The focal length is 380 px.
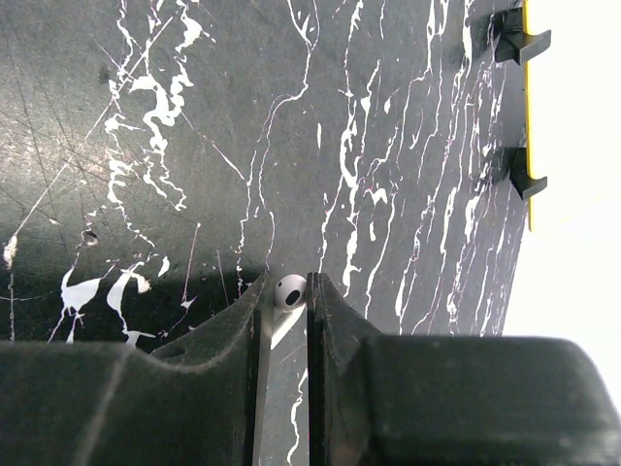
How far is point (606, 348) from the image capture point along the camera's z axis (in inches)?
19.05

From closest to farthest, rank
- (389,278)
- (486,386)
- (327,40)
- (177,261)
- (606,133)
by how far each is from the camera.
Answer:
(486,386)
(177,261)
(327,40)
(389,278)
(606,133)

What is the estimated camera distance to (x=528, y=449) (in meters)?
0.029

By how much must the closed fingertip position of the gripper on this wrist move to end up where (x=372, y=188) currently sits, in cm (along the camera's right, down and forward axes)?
(4.1, -4.2, 5.6)

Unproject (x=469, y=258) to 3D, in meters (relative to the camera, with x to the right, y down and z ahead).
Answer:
(0.147, 0.021, 0.356)

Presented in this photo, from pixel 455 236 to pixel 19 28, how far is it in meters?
0.300

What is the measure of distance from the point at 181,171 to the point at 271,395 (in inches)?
4.16

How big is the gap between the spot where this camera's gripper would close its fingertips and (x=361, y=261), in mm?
69

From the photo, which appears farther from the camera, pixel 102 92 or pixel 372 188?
pixel 372 188

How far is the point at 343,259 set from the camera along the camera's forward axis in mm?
194

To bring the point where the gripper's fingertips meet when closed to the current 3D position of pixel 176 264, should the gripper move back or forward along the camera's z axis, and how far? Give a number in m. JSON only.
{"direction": "back", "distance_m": 0.028}

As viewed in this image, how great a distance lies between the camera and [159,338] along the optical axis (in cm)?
12.1

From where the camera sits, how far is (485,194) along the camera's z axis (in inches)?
14.33

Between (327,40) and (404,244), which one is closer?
(327,40)

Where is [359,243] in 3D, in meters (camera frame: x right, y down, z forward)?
(0.026, 0.003, 0.203)

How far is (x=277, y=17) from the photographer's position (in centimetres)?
13.7

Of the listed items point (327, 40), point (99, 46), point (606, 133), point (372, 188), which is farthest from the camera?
point (606, 133)

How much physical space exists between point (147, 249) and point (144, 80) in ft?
0.158

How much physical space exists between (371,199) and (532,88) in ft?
0.747

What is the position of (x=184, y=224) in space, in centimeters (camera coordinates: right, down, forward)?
(-4.0, -0.4, 12.2)

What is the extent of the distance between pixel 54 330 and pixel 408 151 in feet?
0.649

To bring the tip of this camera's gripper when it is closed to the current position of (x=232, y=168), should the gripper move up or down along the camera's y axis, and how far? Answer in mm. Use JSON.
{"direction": "up", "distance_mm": 40}

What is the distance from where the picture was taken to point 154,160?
111 mm

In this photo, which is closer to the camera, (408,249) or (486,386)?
(486,386)

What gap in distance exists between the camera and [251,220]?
0.143 meters

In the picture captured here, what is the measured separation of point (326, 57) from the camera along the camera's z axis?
0.161 metres

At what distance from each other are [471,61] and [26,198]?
11.67 inches
